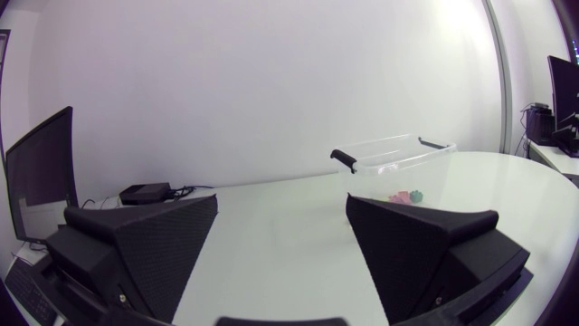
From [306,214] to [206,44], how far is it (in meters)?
0.70

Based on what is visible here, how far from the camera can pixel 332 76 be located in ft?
2.40

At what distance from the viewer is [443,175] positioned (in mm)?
365

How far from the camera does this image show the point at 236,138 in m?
0.78

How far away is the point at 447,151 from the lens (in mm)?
336

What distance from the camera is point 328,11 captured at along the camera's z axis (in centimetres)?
66.2

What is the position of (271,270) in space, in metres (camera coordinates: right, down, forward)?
(-0.018, 0.239, 0.349)

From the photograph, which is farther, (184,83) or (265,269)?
(184,83)

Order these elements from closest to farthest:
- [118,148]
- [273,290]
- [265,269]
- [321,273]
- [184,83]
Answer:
[273,290], [321,273], [265,269], [184,83], [118,148]

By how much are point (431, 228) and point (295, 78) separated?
0.74 m

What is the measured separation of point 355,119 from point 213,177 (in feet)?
2.06

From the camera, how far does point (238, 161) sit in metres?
0.81

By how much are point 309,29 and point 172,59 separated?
56.1 centimetres

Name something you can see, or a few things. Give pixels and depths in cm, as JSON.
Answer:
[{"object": "container", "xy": [398, 154], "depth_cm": 51.2}]

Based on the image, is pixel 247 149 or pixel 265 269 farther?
pixel 247 149

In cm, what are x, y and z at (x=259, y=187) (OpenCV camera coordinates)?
(-8.4, 15.5, 77.6)

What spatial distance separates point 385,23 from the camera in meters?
0.67

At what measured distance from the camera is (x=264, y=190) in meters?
0.74
